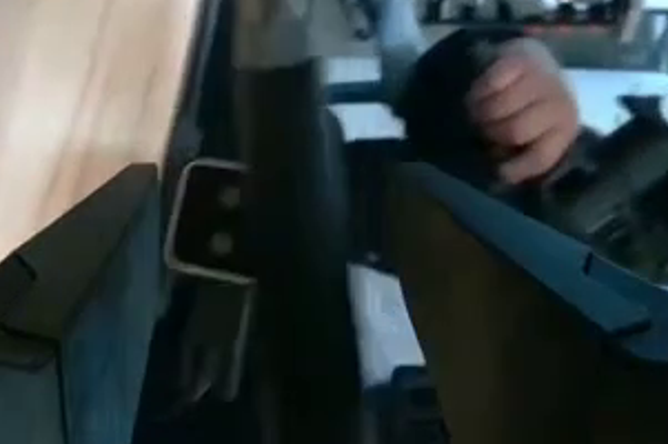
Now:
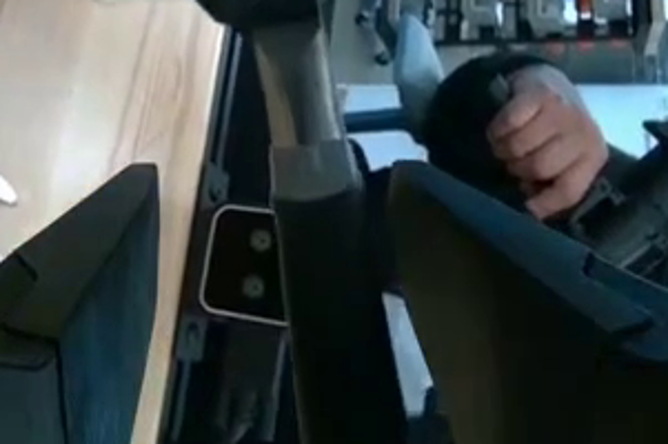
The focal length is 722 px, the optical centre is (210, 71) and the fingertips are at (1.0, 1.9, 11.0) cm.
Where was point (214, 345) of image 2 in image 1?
[179, 303]
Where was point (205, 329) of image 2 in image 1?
[171, 286]
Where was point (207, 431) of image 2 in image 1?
[170, 388]
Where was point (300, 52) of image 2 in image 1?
out of view
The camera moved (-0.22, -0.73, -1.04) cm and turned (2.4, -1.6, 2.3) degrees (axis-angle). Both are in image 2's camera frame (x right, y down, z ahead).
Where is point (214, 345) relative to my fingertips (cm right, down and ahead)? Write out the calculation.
In image 1: (179, 303)
Lens distortion: small
Corrected for the turn = (179, 303) rotated by (-2.4, 1.6, -2.3) degrees = (209, 337)
Disparity in y = 337 - 345 = -8 px, too small to triangulate
Depth by eye ≈ 29.1 cm
Right of the camera = (x - centre x) × depth / focal length = (214 - 210) × 29.1 / 722 = 0.2 cm
Down from the camera = (y - centre y) × depth / focal length = (345 - 71) × 29.1 / 722 = 11.0 cm
From the fingertips = (right, down, depth) - fingertips = (0.2, 11.0, 29.1) - (1.0, 1.9, 11.0) = (-0.8, 9.1, 18.1) cm
Between the fingers? no
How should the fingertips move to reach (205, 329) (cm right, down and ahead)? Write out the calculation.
In image 1: (171, 286)
Lens distortion: small
Corrected for the turn = (171, 286) rotated by (-2.4, 1.6, -2.3) degrees = (200, 320)
Disparity in y = 320 - 329 = -9 px, too small to triangulate
Depth by eye ≈ 29.4 cm
Right of the camera = (x - centre x) × depth / focal length = (205 - 210) × 29.4 / 722 = -0.2 cm
Down from the camera = (y - centre y) × depth / focal length = (329 - 71) × 29.4 / 722 = 10.5 cm
From the fingertips = (right, down, depth) - fingertips = (-0.2, 10.5, 29.4) - (1.0, 1.9, 11.0) = (-1.2, 8.6, 18.4) cm
Between the fingers? no
